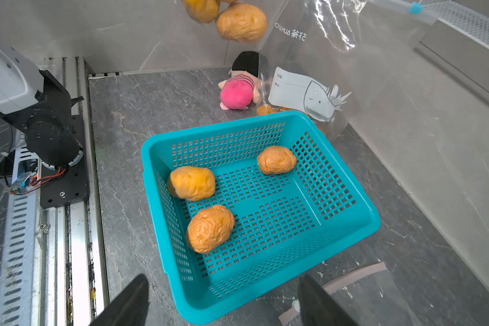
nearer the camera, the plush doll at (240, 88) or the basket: the basket
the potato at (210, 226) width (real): 61 millimetres
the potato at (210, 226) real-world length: 85 millimetres
